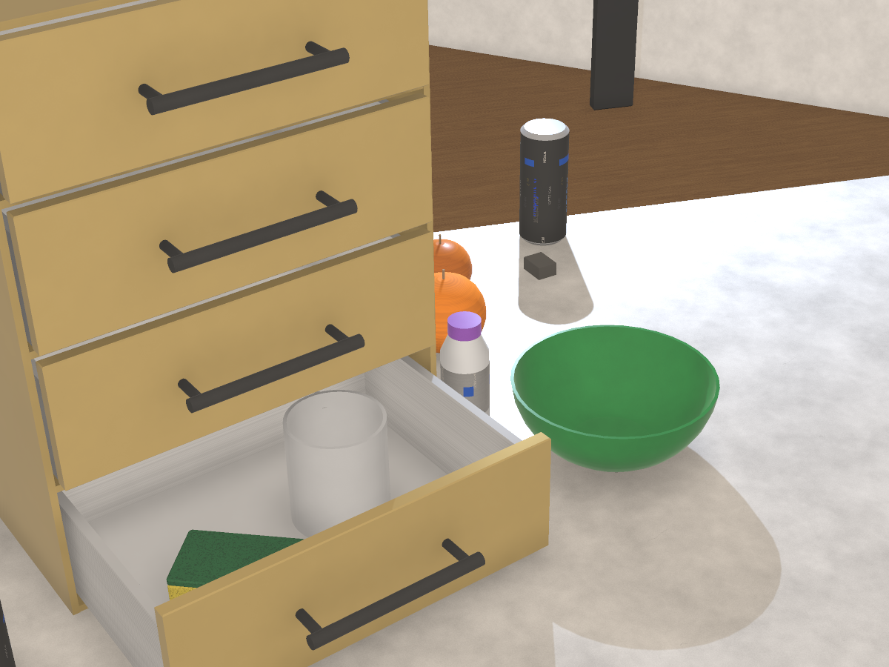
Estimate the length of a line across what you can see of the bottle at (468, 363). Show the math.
Actual size ≈ 4.3 cm
Edge pixels: (440, 363), (489, 363)
Size in the image = 489 - 440 = 49 px
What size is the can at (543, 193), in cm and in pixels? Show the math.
Actual size ≈ 14.0 cm
Edge pixels: (543, 245), (544, 119)
Size in the image = sqrt((544 - 543)^2 + (245 - 119)^2) = 126 px
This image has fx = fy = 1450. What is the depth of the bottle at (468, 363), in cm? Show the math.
Distance from the camera = focal length * actual size / size in the image = 1450 * 4.3 / 49 = 127.2 cm
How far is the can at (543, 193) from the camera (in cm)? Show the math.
Distance from the camera = focal length * actual size / size in the image = 1450 * 14.0 / 126 = 161.1 cm
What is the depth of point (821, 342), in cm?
143.8
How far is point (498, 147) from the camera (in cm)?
380.5
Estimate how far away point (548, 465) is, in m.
1.123
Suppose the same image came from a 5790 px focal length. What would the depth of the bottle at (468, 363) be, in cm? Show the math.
Distance from the camera = focal length * actual size / size in the image = 5790 * 4.3 / 49 = 508.1 cm
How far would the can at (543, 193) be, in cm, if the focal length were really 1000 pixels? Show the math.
Distance from the camera = focal length * actual size / size in the image = 1000 * 14.0 / 126 = 111.1 cm
